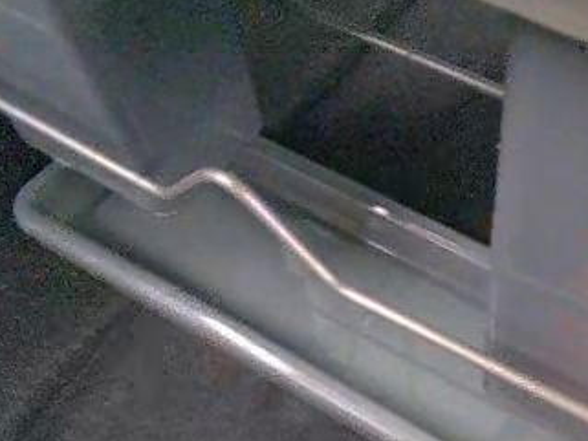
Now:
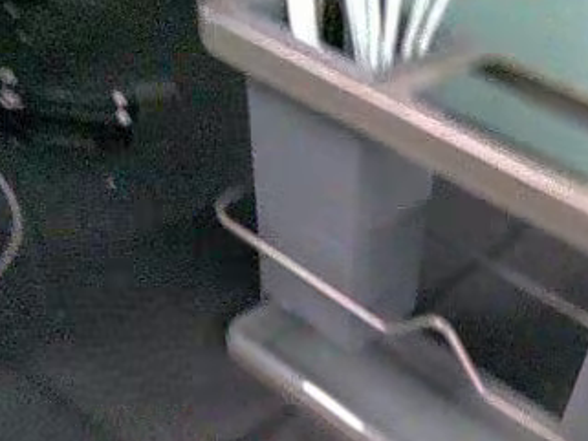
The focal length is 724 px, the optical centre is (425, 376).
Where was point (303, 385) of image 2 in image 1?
[129, 276]
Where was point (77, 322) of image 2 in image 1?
out of view
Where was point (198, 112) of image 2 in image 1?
out of view
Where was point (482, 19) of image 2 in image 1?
out of view
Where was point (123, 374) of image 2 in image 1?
out of view
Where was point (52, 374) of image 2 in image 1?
out of view
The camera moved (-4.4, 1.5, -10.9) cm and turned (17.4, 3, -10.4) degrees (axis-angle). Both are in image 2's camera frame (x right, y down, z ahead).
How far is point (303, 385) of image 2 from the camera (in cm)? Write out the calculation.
Same point in image 1: (129, 276)
Lens distortion: small
With the camera's turn undone = (129, 276) rotated by (-17.4, -3, 10.4) degrees = (89, 440)
Disparity in x = 89 − 303 = -214 px
Pixels from centre = 89 − 425 = -336 px
Depth = (focal length × move right − pixels from centre × move ahead) ÷ disparity = (724 × (-4.4) − (-336) × (-10.9)) ÷ (-214) = (-3185.6 − 3662.4) ÷ (-214) = -6848 ÷ (-214) = 32.0 cm
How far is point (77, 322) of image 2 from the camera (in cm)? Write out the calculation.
Same point in image 1: out of view, so can't triangulate
Depth by eye ≈ 35.1 cm
